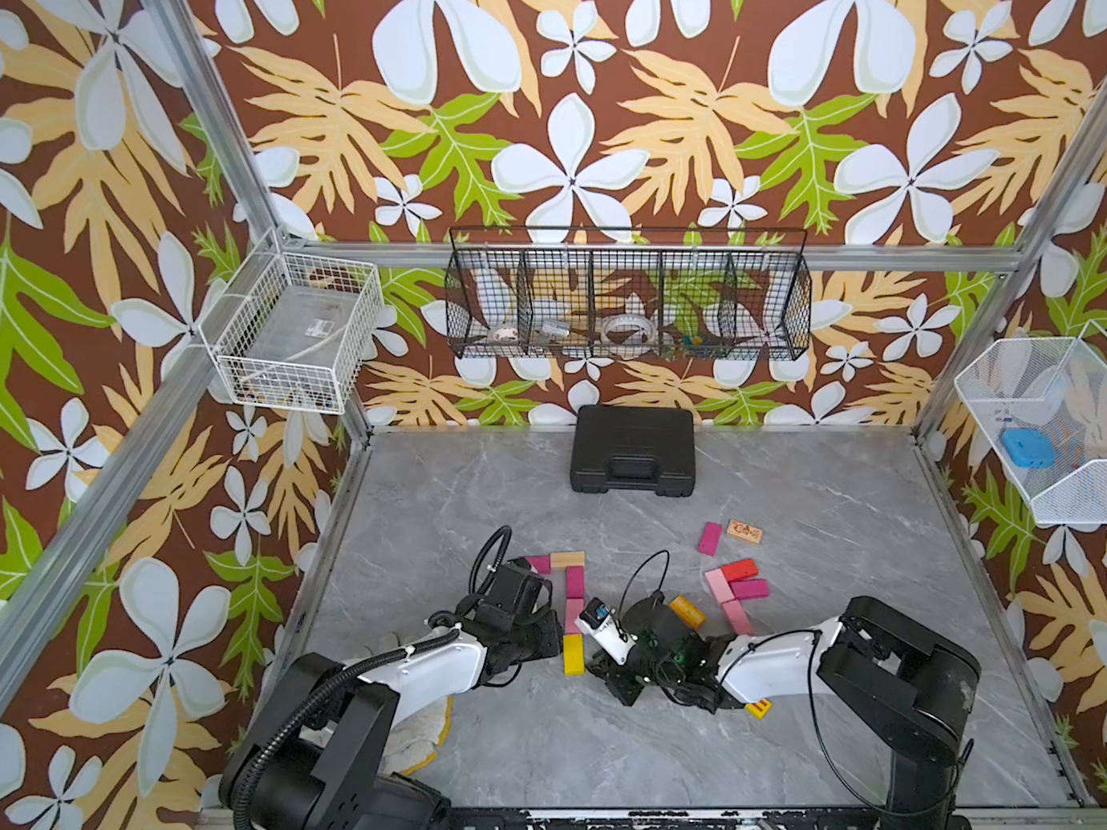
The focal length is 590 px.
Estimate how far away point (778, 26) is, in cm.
72.1
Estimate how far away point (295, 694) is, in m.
0.464
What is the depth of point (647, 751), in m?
0.837
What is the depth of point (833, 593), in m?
0.997
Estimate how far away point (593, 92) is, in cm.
77.7
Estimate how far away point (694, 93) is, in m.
0.779
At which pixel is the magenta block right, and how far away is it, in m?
(741, 589), 1.002 m
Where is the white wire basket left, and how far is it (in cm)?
(285, 330), 86.4 cm
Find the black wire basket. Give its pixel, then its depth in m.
(543, 291), 0.989 m
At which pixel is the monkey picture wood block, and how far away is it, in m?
(738, 529), 1.059 m
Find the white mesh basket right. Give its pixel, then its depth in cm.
(1086, 436), 83.0 cm
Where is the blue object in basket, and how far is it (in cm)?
(1023, 448), 83.7 cm
